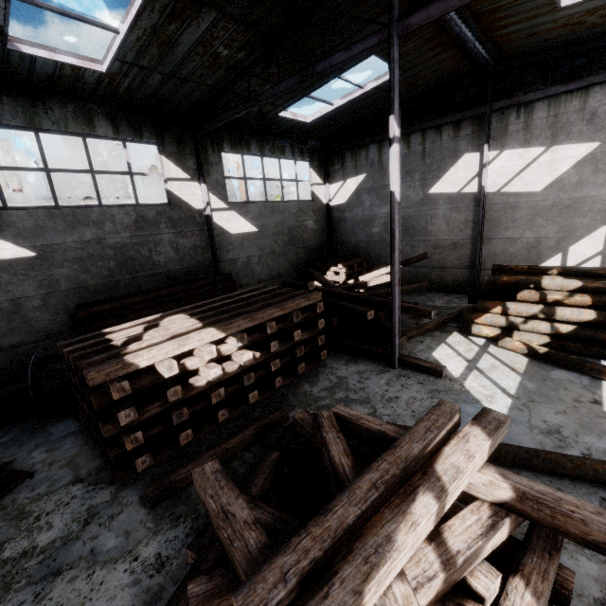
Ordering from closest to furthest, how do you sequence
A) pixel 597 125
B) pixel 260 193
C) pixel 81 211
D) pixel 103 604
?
pixel 103 604, pixel 81 211, pixel 597 125, pixel 260 193

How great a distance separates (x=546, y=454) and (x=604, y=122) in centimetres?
1126

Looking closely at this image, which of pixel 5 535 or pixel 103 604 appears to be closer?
pixel 103 604

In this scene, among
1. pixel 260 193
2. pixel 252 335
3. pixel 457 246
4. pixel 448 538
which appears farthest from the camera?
pixel 260 193

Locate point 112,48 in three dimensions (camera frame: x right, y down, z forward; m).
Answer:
(-4.57, -6.09, 7.26)

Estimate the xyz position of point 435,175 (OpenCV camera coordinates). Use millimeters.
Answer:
(5810, -5602, 13328)

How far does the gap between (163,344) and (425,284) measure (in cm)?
866

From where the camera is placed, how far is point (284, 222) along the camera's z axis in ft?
49.9

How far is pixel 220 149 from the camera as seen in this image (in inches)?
480

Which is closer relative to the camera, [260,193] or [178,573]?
[178,573]

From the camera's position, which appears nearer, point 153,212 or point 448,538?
point 448,538

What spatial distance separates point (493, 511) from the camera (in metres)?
2.61

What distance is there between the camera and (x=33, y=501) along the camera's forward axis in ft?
15.7

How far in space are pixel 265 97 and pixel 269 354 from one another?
23.4 feet

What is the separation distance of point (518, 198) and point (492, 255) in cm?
228

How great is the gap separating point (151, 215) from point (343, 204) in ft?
33.1

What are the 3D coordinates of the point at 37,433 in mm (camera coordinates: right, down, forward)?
(-5698, 2793, 6500)

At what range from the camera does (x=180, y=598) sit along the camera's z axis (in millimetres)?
2586

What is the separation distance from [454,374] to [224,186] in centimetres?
1086

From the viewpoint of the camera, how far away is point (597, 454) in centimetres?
473

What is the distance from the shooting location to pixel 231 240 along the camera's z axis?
13078mm

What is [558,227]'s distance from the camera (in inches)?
434

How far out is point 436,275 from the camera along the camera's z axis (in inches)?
567
